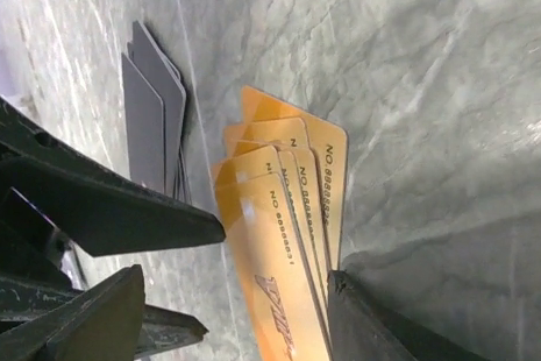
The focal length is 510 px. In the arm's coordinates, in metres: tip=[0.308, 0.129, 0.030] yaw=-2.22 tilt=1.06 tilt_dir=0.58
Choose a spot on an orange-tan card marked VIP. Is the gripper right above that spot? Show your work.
Orange-tan card marked VIP: pixel (254, 210)
Where the gripper would land: (305, 253)
Offset right in the picture ≈ -0.031 m
Offset up in the picture ≈ 0.001 m
Picture right, in the arm's axes = (cos(yaw), sin(yaw)) = (cos(-2.22), sin(-2.22)) = (-0.605, -0.797)
Picture up, in the arm's axes = (-sin(yaw), cos(yaw)) = (0.797, -0.605)
Move = offset right × picture right + offset up × picture up = -0.031 × (-0.605, -0.797) + 0.001 × (0.797, -0.605) = (0.020, 0.024) m
Target = tip + move = (0.308, 0.129) + (0.020, 0.024) = (0.328, 0.153) m
Distance to move = √(0.020² + 0.024²) = 0.031 m
Lined up (within 0.02 m)? 0.031 ≥ 0.02, so no
